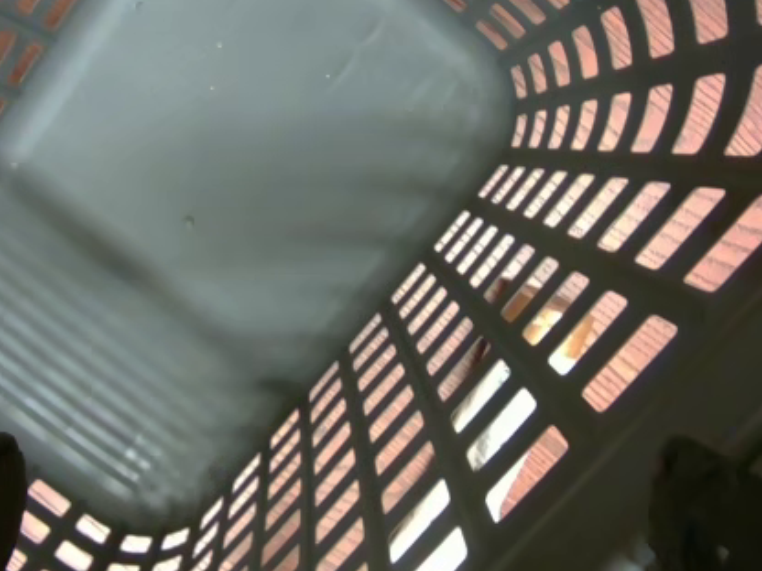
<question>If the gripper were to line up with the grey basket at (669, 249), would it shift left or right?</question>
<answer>right</answer>
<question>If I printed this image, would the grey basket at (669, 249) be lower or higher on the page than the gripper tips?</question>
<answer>higher</answer>
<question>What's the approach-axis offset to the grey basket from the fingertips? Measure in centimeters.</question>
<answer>7.3cm</answer>
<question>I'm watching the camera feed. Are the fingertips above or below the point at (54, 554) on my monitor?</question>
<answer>above</answer>
